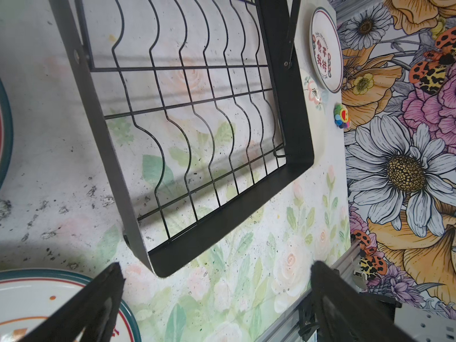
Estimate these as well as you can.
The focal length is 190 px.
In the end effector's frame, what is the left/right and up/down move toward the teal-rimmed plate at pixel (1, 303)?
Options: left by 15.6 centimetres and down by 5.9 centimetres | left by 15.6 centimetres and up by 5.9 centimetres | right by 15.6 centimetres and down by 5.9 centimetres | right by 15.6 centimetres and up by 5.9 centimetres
left by 15.6 centimetres and down by 5.9 centimetres

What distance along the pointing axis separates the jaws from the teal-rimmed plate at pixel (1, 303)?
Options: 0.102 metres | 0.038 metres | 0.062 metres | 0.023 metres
0.023 metres

